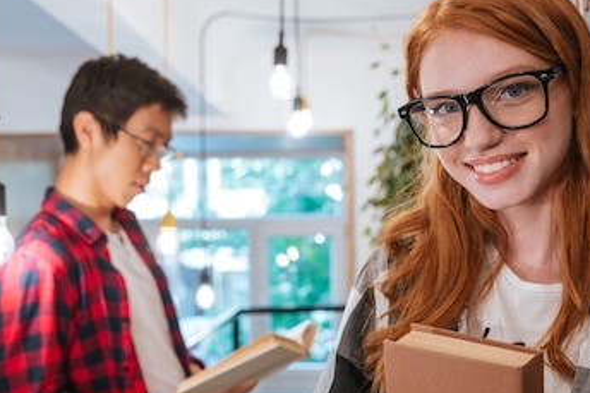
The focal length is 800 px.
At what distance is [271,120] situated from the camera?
5.30 meters

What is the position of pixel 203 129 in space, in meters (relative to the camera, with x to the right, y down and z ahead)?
(-0.56, -0.41, 5.11)

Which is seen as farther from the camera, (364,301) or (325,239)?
(325,239)

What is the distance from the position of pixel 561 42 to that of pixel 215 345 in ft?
17.2

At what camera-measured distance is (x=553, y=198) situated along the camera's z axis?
93 centimetres

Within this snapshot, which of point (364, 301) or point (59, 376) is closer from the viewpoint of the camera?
point (364, 301)

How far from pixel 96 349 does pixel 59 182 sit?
0.40 meters

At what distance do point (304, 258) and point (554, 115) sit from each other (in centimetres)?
536

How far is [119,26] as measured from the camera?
283 cm

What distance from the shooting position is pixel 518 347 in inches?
28.2

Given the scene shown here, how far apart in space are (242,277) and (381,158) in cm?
171

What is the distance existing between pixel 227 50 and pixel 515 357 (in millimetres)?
4546

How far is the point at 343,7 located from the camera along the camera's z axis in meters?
4.38

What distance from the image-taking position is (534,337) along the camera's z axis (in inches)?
34.9

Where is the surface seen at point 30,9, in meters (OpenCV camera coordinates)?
(-0.93, -0.66, 3.03)

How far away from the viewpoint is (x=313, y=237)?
20.3 feet

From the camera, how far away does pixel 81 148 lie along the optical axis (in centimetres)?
184

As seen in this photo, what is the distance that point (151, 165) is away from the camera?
1.88 metres

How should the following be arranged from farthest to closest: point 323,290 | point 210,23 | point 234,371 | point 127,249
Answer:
point 323,290 > point 210,23 > point 127,249 > point 234,371

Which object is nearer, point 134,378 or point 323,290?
point 134,378

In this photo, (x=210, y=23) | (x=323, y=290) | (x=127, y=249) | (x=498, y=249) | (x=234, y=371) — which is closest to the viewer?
(x=498, y=249)

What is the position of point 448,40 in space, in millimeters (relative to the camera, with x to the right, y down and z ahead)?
(170, -173, 889)

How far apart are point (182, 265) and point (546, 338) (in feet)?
17.8
